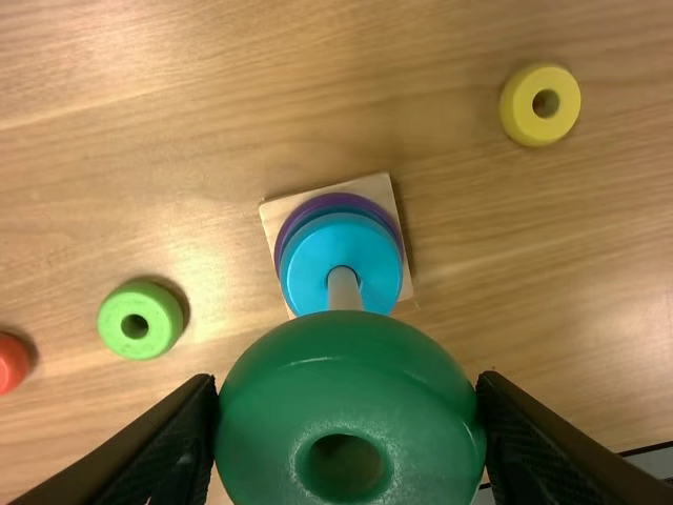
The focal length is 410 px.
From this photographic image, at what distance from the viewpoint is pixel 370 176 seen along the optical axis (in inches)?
10.04

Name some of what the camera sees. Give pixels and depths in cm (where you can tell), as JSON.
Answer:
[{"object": "peg", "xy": [342, 288], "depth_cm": 17.4}, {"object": "dark green ring", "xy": [346, 382]}]

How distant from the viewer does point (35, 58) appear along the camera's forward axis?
0.802 feet

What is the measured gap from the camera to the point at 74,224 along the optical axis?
26.9 cm

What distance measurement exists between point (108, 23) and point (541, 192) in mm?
294

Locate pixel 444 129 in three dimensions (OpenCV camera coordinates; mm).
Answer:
(68, -79, 268)

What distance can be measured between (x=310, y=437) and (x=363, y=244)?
0.130 metres

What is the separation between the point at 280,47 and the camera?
251mm

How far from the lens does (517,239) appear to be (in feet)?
0.944

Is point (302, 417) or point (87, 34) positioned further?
point (87, 34)

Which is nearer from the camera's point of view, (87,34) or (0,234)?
(87,34)

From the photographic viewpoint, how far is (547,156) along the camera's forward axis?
27.6cm

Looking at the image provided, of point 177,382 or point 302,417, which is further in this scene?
point 177,382

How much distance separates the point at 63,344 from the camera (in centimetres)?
28.7

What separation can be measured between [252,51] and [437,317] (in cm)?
21.6

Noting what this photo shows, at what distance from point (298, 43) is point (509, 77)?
13.6 cm

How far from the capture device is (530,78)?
243mm

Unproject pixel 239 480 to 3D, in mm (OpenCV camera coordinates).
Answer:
(-20, 46, 82)
